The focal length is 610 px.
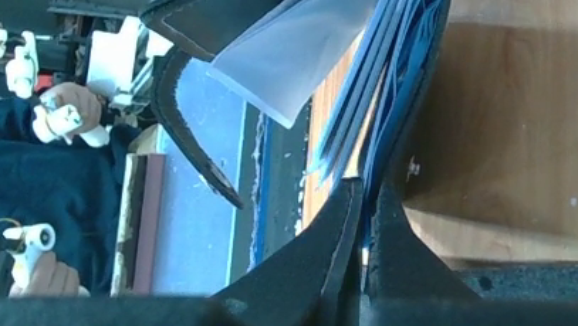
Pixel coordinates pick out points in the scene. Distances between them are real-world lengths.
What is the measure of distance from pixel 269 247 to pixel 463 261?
0.20 meters

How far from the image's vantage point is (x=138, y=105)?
109.5 centimetres

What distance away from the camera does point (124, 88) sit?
1089 mm

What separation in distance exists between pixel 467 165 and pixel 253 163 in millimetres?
242

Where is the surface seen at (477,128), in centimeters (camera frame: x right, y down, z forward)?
(6.5, -1.2, 20.2)

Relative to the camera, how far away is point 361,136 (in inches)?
5.96

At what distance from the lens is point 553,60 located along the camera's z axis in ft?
0.56

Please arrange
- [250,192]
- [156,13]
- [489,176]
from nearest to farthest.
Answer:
1. [156,13]
2. [489,176]
3. [250,192]

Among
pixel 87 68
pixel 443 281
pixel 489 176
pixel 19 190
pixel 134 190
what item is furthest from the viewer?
pixel 19 190

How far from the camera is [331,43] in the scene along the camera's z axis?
0.14 meters

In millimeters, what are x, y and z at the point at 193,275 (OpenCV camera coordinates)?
(-80, 97, 564)

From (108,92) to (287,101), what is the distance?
1.00 meters

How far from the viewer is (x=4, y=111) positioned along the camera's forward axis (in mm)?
1280

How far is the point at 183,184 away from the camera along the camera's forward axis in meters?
0.66

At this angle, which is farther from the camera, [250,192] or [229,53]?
[250,192]

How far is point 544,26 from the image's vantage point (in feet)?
0.57

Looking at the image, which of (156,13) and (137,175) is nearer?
(156,13)

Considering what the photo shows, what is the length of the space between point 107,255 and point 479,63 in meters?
1.05

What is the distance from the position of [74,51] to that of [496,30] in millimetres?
1014

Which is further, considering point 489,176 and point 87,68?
point 87,68

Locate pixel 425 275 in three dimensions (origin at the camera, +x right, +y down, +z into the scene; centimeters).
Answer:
(2.0, 1.6, 8.7)

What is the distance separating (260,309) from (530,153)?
0.12 m

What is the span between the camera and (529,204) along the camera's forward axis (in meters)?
0.17
